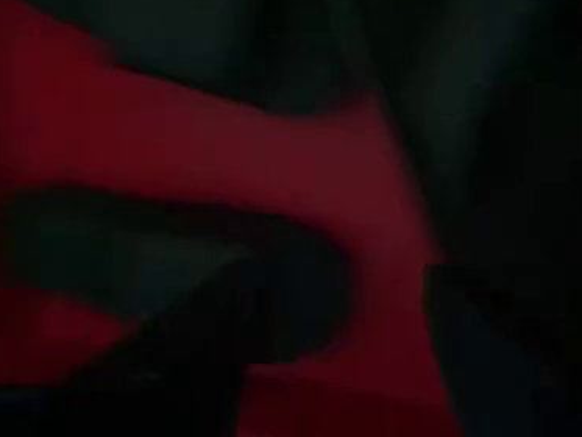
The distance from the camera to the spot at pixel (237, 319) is 87 millimeters.
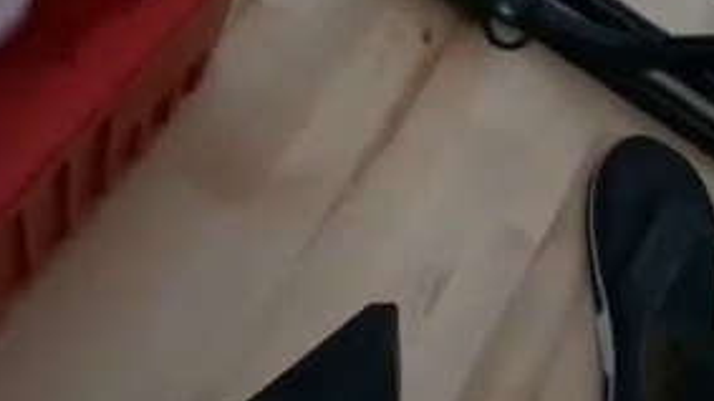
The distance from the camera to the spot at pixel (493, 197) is 589 millimeters.
